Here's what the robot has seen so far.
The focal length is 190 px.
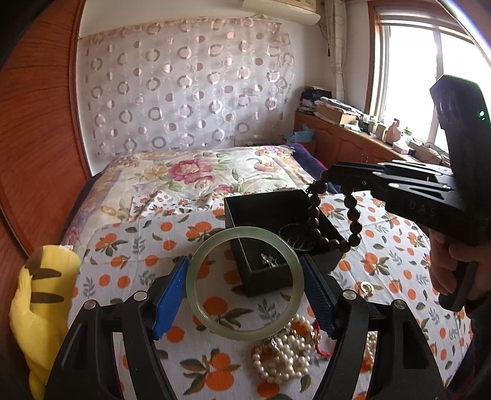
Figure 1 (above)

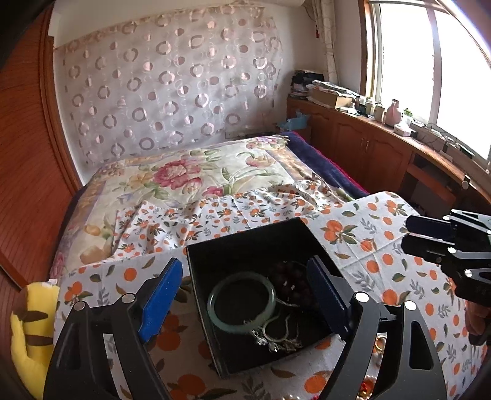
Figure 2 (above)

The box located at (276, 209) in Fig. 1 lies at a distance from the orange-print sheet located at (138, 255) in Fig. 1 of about 22 centimeters.
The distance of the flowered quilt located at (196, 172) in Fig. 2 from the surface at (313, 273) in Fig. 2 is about 92 centimeters.
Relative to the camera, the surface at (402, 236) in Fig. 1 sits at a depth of 29 centimeters.
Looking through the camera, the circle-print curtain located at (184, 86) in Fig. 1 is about 152 centimeters away.
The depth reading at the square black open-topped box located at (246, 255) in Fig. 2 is 20 centimeters.
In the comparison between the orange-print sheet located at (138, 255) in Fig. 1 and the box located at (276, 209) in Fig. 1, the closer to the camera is the orange-print sheet.
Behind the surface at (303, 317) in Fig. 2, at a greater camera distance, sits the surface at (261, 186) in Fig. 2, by 67 centimeters.
